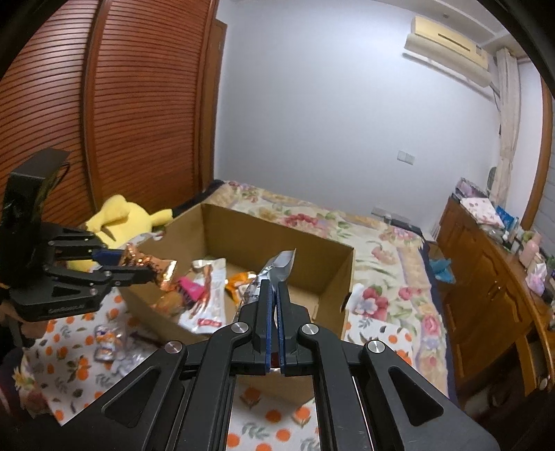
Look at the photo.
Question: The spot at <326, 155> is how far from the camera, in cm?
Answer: 189.2 cm

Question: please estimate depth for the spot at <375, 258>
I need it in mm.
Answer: 997 mm

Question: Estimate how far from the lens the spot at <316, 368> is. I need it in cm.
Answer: 6.3 cm

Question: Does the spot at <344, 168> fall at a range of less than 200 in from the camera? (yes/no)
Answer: yes

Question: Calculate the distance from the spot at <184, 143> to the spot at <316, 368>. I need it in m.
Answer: 1.271 m

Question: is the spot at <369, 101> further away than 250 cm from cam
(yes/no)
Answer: no

